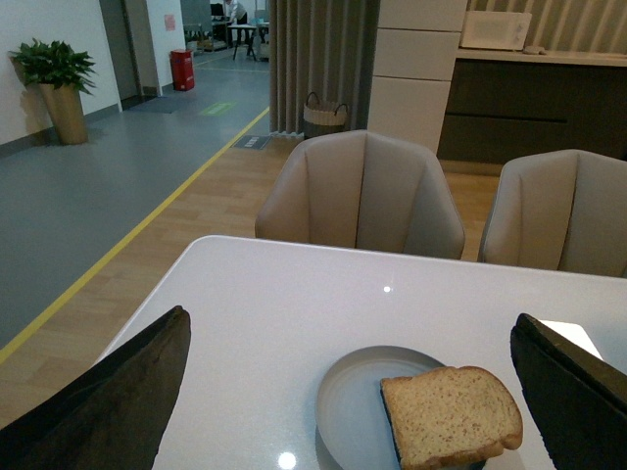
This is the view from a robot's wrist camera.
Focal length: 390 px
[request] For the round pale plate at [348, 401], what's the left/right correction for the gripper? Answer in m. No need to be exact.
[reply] I'd say 0.03 metres right.
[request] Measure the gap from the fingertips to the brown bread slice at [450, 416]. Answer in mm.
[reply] About 403 millimetres from the brown bread slice at [450, 416].
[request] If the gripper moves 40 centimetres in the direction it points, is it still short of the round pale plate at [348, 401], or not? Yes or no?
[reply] No
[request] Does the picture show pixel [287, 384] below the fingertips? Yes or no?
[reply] Yes.
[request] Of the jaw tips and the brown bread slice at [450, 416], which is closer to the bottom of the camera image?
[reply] The brown bread slice at [450, 416] is nearer the bottom of the camera image than the jaw tips.
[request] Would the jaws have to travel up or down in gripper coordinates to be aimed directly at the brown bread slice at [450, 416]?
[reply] In the gripper frame, the vertical direction toward the brown bread slice at [450, 416] is down.
